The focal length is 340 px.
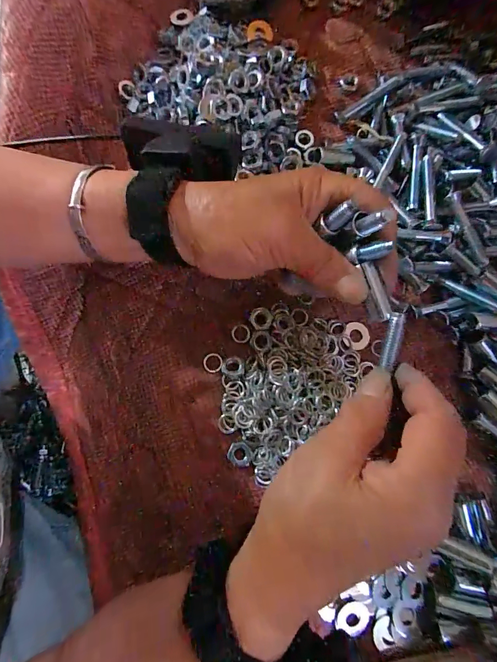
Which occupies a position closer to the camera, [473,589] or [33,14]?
[473,589]

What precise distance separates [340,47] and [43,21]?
0.245 metres

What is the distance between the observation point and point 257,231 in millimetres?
176

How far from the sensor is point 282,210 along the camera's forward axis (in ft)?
0.580

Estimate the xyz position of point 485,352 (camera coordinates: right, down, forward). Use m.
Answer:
(0.170, 0.015, 0.246)

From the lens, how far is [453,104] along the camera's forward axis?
0.279 metres

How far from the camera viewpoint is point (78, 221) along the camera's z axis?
205 mm

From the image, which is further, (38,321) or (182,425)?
(38,321)

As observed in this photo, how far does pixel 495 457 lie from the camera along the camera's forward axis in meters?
0.236

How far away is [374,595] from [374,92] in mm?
377

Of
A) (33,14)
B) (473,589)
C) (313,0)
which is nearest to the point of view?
(473,589)

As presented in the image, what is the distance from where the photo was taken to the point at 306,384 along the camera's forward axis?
0.785 feet

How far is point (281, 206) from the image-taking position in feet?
0.579

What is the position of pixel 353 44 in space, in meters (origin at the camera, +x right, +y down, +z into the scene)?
(0.094, -0.257, 0.308)

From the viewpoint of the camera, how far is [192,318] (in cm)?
26.2

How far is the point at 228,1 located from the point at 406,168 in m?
0.209

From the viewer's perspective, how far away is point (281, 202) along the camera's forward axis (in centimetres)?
17.6

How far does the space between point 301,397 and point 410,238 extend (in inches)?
5.73

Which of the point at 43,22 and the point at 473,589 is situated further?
the point at 43,22

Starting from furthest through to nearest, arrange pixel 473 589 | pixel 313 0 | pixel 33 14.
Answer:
pixel 313 0, pixel 33 14, pixel 473 589

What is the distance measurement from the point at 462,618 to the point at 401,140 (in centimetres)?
33.3

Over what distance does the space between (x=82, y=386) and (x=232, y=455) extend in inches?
6.25

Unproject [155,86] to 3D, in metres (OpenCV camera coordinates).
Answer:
(-0.076, -0.201, 0.282)
